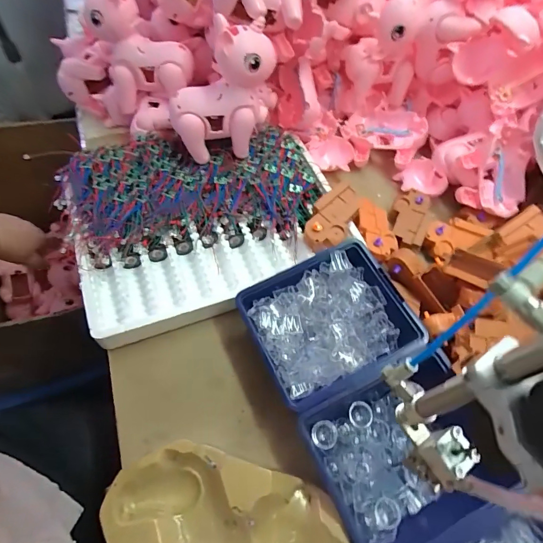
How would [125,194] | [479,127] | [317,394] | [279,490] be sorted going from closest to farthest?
[279,490]
[317,394]
[125,194]
[479,127]

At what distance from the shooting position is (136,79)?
0.55 metres

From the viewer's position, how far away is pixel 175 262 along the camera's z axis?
0.45 metres

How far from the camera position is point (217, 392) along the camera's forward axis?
0.41 metres

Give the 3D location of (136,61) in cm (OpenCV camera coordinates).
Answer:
(-19.5, -30.4, 53.7)

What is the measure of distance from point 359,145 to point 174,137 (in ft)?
0.94

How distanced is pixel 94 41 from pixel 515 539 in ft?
2.76

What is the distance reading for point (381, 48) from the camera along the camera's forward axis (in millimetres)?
521

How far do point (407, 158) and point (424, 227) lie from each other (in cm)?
13.3

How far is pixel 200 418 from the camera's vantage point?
15.63 inches

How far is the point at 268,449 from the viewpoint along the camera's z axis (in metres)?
0.39

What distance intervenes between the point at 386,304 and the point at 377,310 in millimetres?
12

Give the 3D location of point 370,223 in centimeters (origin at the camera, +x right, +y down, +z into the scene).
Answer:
(13.5, -6.6, 50.8)

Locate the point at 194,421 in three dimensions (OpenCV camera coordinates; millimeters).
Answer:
(-82, 161, 396)

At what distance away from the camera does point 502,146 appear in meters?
0.51

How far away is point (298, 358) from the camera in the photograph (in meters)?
0.40

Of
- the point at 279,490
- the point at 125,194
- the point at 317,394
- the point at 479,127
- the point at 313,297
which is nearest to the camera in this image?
the point at 279,490

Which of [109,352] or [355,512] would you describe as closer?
[355,512]

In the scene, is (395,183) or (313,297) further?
(395,183)

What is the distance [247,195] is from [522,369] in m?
0.40

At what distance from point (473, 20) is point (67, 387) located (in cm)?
78.6

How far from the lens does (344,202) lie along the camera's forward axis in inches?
19.13

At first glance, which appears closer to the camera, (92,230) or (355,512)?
(355,512)
